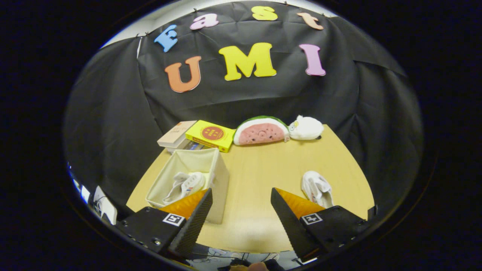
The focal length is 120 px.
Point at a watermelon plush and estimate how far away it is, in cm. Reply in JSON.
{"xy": [263, 129], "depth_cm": 60.6}
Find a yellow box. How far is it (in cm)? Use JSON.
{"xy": [208, 134], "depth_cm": 66.2}
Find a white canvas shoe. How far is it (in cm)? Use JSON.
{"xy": [315, 185], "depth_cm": 31.3}
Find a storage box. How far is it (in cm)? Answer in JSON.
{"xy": [203, 161], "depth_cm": 44.6}
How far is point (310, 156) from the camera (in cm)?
50.6
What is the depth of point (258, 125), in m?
0.61
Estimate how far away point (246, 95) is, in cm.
81.1
